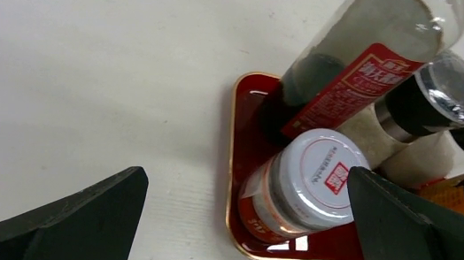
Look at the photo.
(1) I'd like to know the width of the little jar at (295,197). Use m. Format: JSON
Solution: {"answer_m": 0.056}
(2) So how far away from us is the red tray in this picture? Use m. Format: JSON
Solution: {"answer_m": 0.301}
(3) Looking at this photo, what's the depth of the tall bottle at (406,14)? Use m. Format: JSON
Solution: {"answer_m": 0.178}
(4) Between the red logo at (336,179) and the tall bottle at (406,14), what's the distance? Use m. Format: JSON
Solution: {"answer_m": 0.100}
